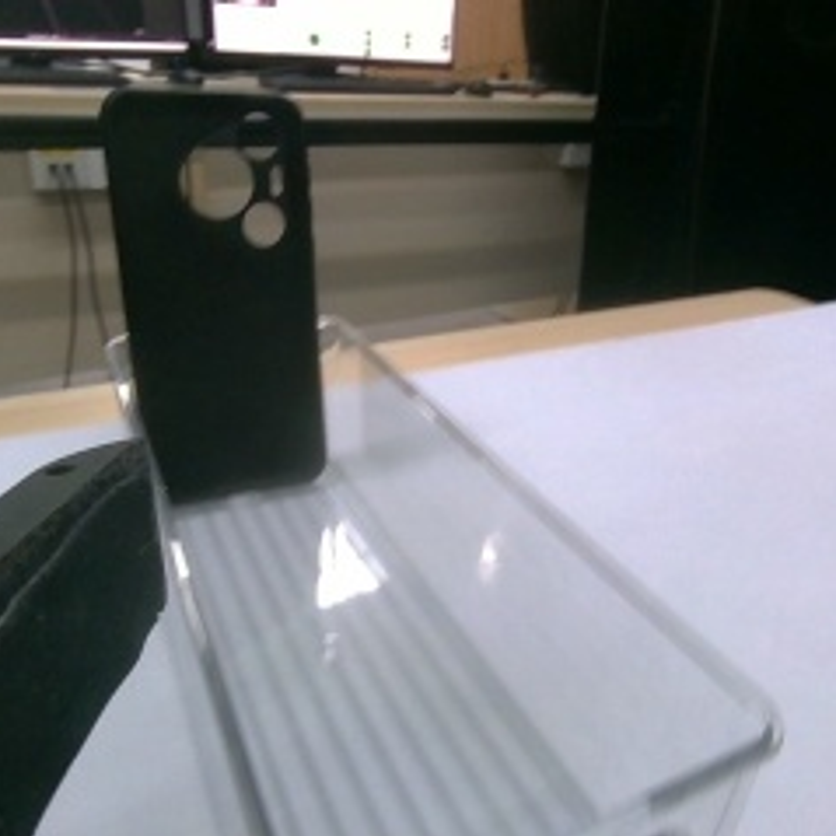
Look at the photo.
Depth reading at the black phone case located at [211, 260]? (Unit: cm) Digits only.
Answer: 30.5
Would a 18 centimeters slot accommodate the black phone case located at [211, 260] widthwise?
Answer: yes
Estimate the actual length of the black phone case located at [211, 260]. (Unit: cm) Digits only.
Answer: 16.4
